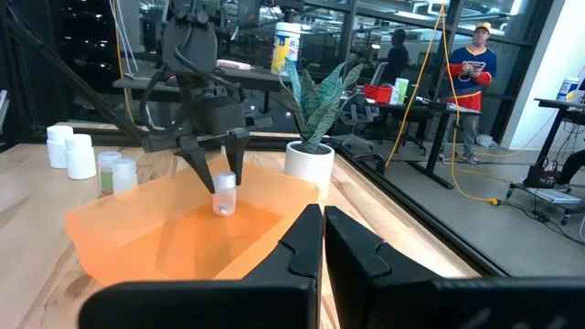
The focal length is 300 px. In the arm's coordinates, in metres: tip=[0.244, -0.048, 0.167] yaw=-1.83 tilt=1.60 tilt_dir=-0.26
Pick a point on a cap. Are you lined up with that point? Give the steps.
Cap: pixel (225, 183)
Spot straight below the gripper: below the picture
Offset right in the picture: about -0.103 m
Offset up in the picture: about 0.299 m
Picture right, in the arm's axes = (cos(yaw), sin(yaw)) = (cos(-1.83), sin(-1.83)) = (-0.256, -0.967)
Picture up, in the arm's axes = (-sin(yaw), cos(yaw)) = (0.967, -0.256)
Move = offset right * picture right + offset up * picture up = -0.103 * (-0.256, -0.967) + 0.299 * (0.967, -0.256) = (0.316, 0.023) m
Target = tip + move = (0.244, -0.048) + (0.316, 0.023) = (0.560, -0.025) m
Length of the move = sqrt(0.316^2 + 0.023^2) = 0.317 m
Lined up (within 0.02 m)? 0.317 >= 0.02, so no
